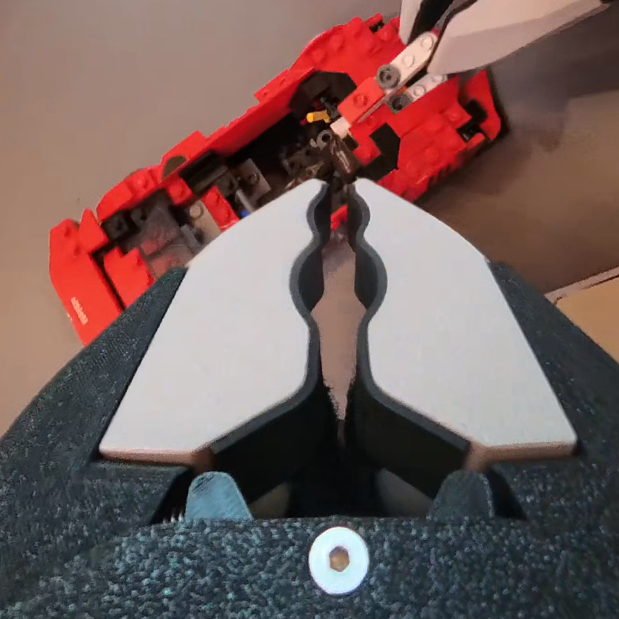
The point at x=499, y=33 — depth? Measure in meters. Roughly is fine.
0.12 m.
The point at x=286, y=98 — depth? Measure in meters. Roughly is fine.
0.17 m.
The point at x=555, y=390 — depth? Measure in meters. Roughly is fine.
0.07 m.
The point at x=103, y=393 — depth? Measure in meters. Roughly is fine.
0.08 m.
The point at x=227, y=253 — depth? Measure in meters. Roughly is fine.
0.10 m.
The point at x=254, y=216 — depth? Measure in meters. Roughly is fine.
0.11 m.
